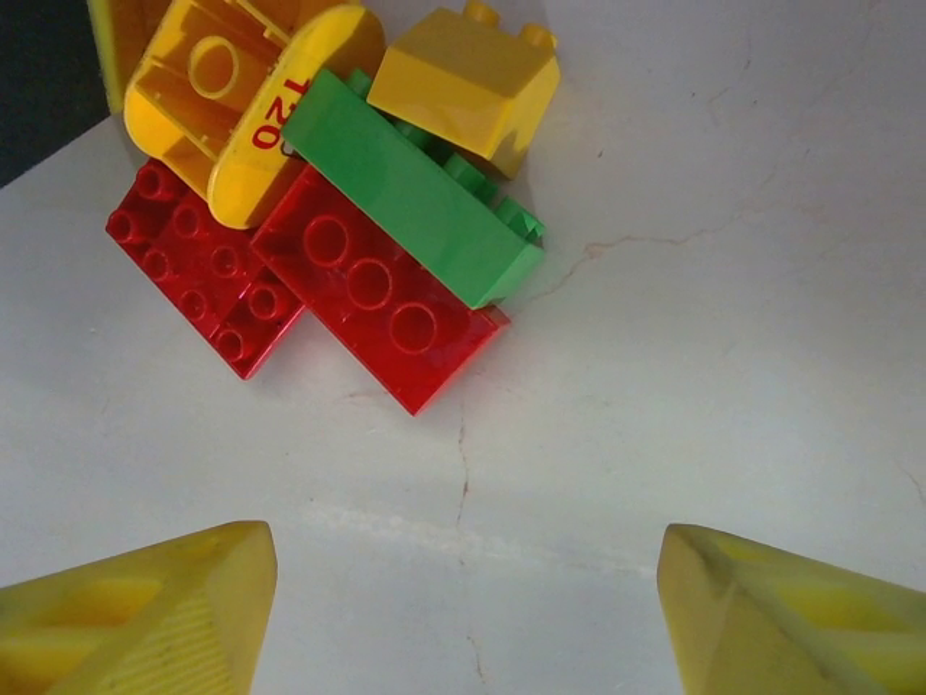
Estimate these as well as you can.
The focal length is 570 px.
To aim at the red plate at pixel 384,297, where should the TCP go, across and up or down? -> Left: 0.8 in; up: 0.8 in.
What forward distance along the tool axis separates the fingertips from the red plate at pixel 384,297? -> About 2.5 in.
